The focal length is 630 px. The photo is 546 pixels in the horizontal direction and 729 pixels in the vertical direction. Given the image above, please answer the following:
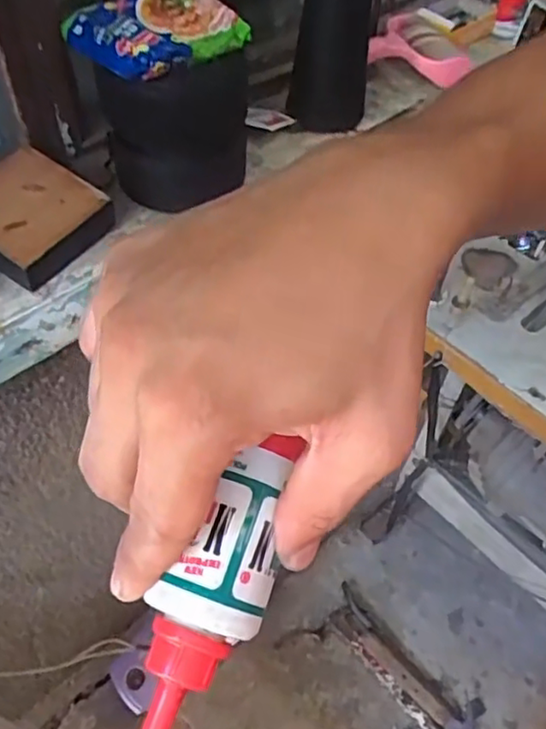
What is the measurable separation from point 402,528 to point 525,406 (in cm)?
71.5

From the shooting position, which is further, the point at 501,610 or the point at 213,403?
the point at 501,610

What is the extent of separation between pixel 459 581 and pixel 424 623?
0.438 feet

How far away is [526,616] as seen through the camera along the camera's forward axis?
1384 mm

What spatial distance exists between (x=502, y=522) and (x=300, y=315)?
0.97 m

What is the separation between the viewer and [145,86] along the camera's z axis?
520mm

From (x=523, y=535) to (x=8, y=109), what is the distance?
0.92 m

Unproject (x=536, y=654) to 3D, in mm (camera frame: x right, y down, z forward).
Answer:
(566, 622, 1338)

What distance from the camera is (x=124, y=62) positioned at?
1.675ft

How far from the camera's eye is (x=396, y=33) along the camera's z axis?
29.24 inches

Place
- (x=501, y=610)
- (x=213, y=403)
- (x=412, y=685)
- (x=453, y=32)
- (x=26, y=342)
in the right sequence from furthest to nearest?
(x=501, y=610)
(x=412, y=685)
(x=453, y=32)
(x=26, y=342)
(x=213, y=403)

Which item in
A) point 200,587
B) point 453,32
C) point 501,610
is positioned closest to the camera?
point 200,587

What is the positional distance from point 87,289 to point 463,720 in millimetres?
1175

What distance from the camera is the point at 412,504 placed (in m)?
1.42

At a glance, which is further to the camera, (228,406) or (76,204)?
(76,204)

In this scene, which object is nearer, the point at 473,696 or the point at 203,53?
the point at 203,53

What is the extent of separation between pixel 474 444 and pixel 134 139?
0.73 metres

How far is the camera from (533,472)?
91.3cm

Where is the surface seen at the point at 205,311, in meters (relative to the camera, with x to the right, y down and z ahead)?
(-0.017, -0.013, 0.158)

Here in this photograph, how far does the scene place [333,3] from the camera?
24.82 inches

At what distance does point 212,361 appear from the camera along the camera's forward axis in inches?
6.09

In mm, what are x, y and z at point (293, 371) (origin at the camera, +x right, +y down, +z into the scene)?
(5, 2, 159)

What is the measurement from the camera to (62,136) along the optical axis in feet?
1.99
